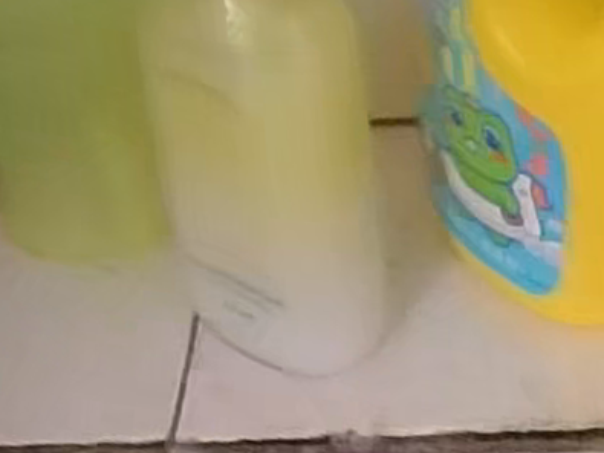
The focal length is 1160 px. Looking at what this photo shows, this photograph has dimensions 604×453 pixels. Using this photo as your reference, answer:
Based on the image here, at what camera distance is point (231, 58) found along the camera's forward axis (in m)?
0.351

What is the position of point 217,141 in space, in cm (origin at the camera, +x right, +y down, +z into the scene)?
(-2.7, -2.7, 36.7)

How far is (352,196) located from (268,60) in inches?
2.44

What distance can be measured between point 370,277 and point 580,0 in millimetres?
127

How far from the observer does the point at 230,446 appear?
406mm

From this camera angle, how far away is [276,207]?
0.372m

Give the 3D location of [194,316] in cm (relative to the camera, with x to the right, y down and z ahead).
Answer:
(-4.1, 3.4, 45.5)

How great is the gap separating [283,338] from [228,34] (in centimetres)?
12.7

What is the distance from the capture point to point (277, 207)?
1.219 ft

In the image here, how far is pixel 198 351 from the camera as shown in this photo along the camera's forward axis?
448 mm

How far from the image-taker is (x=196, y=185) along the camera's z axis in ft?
1.285

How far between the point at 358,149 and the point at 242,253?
0.054 m

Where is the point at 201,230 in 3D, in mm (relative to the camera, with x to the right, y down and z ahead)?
(-35, 1, 409)

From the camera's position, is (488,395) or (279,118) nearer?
(279,118)

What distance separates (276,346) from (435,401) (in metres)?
0.062

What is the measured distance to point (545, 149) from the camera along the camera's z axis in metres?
0.381

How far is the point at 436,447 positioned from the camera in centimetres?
39.8

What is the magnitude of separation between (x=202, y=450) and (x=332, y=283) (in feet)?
0.235

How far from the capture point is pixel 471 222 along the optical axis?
0.438 metres
